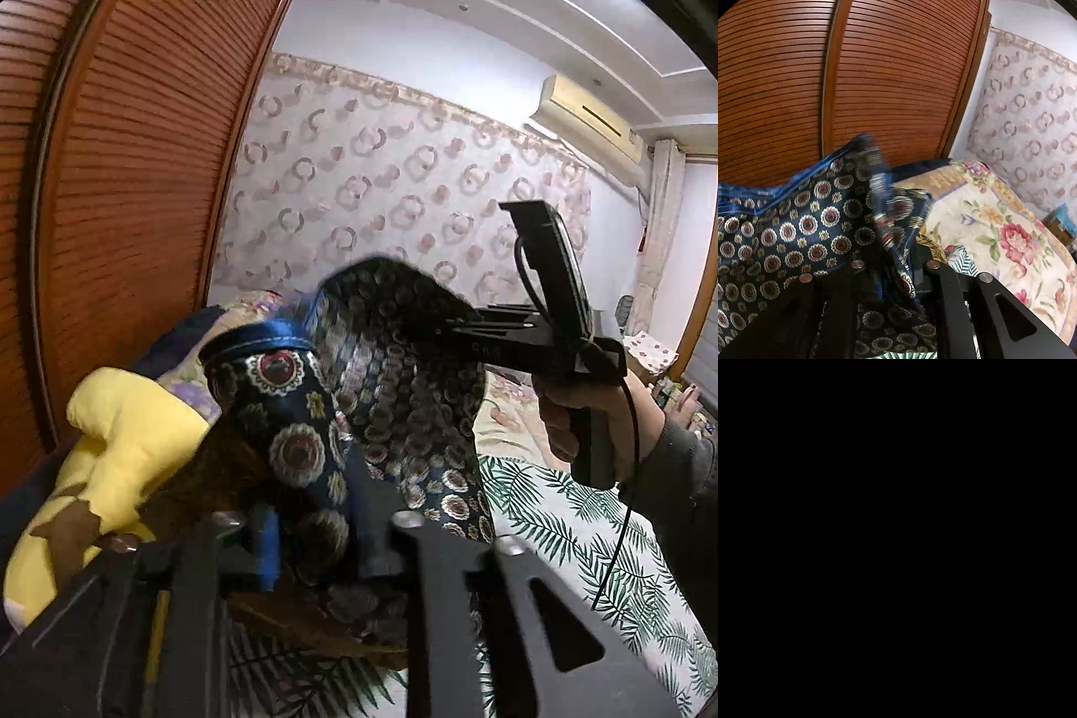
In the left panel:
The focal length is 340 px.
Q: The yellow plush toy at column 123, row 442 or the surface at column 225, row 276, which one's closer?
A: the yellow plush toy at column 123, row 442
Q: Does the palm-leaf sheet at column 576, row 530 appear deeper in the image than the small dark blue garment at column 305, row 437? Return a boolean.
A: true
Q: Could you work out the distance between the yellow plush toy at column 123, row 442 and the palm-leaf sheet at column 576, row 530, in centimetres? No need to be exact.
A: 49 centimetres
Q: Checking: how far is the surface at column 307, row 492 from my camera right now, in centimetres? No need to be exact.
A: 9 centimetres
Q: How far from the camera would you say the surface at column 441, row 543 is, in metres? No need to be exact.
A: 0.07 metres
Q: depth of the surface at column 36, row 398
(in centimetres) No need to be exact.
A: 39 centimetres
